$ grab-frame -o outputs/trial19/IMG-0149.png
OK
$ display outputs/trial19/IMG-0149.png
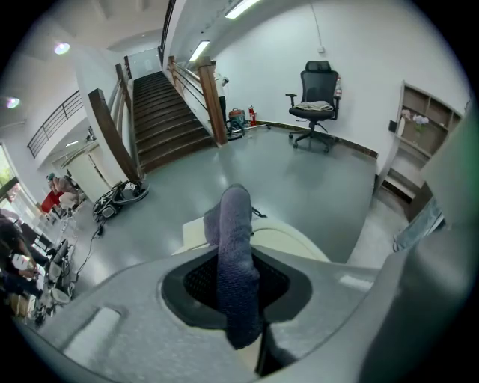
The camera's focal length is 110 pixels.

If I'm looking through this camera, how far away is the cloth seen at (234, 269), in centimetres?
About 7.1 cm.

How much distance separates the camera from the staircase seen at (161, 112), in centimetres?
About 178.4 cm.

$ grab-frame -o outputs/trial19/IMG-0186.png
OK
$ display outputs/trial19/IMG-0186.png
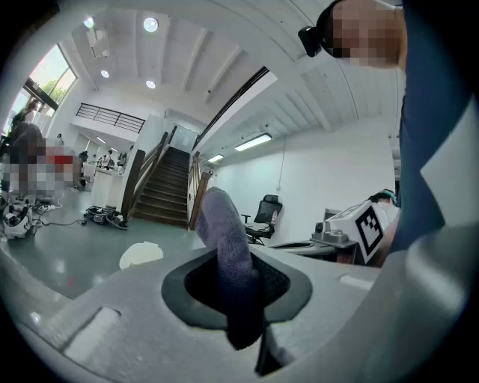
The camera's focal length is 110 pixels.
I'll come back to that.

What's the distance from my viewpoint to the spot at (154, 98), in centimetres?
About 435.9 cm.

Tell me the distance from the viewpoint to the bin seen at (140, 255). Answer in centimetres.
About 52.5 cm.

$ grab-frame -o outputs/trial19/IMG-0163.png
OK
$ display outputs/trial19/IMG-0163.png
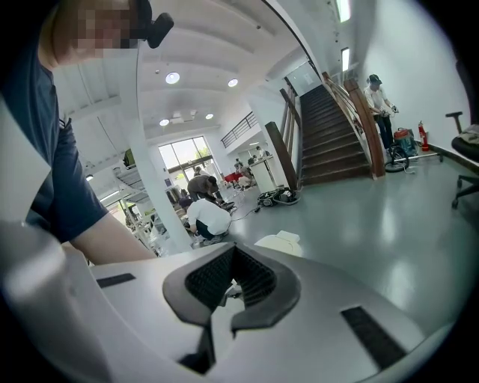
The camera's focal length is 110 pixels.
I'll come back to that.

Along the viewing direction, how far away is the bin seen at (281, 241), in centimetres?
About 47.9 cm.

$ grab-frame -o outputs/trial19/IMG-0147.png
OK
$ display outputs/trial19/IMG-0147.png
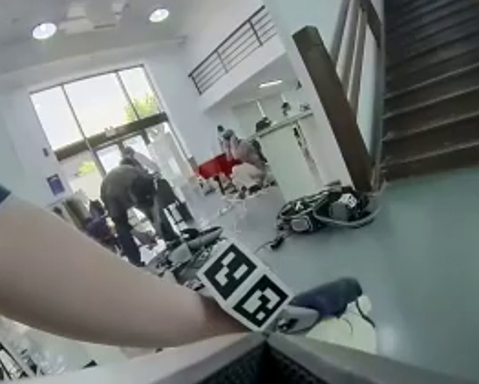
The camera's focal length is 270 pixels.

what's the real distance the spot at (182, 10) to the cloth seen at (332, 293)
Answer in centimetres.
About 860.0 cm.

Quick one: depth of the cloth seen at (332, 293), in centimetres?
About 41.0 cm.

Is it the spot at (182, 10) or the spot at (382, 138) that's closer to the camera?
The spot at (382, 138).

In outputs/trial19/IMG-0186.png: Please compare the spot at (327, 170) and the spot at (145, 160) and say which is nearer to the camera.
The spot at (327, 170).

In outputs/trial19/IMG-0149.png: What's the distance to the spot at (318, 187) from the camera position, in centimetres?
About 72.7 cm.

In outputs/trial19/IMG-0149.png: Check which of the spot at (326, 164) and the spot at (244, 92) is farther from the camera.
The spot at (244, 92).

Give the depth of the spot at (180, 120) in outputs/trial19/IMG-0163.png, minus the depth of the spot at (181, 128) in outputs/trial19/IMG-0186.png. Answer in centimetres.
-125.0 cm.

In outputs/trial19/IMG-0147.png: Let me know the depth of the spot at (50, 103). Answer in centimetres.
About 635.2 cm.

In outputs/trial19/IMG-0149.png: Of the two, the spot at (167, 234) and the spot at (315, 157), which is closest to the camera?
The spot at (167, 234).

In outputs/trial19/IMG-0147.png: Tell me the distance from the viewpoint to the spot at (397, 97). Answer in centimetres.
About 224.3 cm.

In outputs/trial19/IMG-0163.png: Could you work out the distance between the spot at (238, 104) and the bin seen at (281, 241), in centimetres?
About 777.1 cm.

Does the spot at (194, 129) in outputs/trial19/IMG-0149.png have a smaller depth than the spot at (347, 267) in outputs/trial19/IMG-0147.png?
No.

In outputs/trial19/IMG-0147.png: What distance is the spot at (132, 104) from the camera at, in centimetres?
About 771.3 cm.

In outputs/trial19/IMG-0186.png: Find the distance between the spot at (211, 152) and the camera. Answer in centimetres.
About 464.5 cm.

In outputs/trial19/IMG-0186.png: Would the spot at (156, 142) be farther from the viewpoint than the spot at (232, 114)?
Yes.

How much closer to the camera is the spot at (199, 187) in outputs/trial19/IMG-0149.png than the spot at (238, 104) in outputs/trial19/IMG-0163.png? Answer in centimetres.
512.1 cm.

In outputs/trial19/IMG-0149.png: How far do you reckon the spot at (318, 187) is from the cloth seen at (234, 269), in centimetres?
About 88.4 cm.

